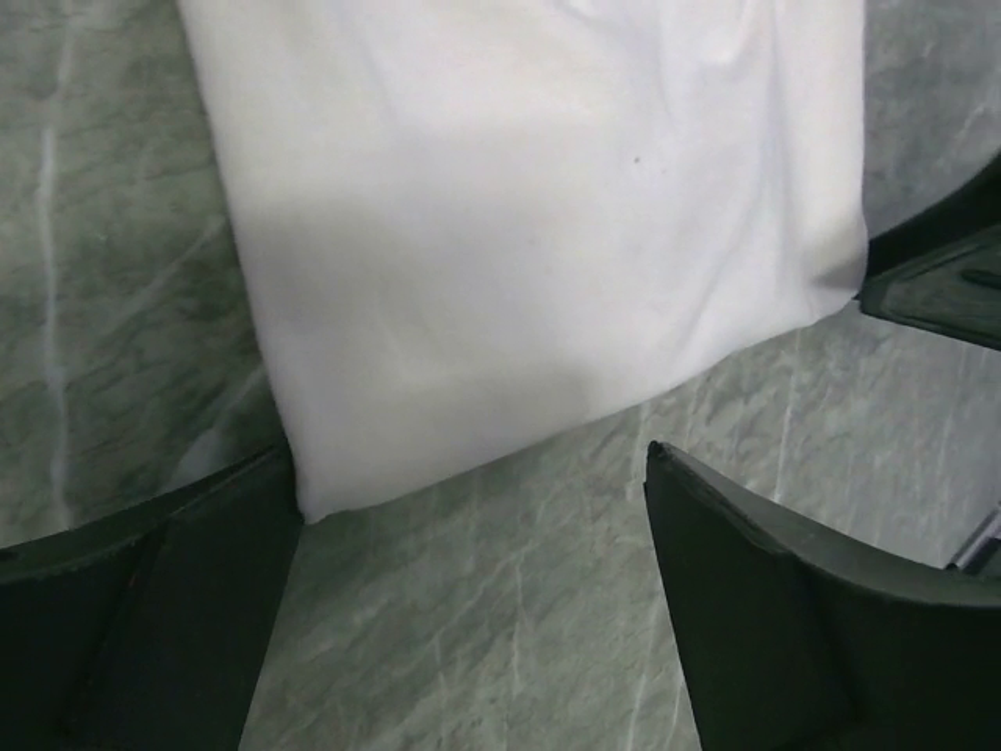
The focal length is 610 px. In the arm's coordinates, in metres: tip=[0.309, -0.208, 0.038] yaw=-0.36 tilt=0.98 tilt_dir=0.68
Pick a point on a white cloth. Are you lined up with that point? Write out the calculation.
White cloth: pixel (516, 212)
Spot straight below the gripper: (458, 447)
Error right in the image ≈ 0.019 m
Error up in the image ≈ 0.061 m
Image right, in the arm's axes = (cos(yaw), sin(yaw)) = (cos(-0.36), sin(-0.36)) = (0.936, -0.352)
Image up, in the arm's axes = (-sin(yaw), cos(yaw)) = (0.352, 0.936)
Move = error right × image right + error up × image up = 0.019 × (0.936, -0.352) + 0.061 × (0.352, 0.936) = (0.039, 0.050) m
Goal = tip + move = (0.309, -0.208) + (0.039, 0.050) = (0.348, -0.158) m
Distance to move = √(0.039² + 0.050²) = 0.063 m
Lined up (within 0.02 m)? 0.063 ≥ 0.02, so no
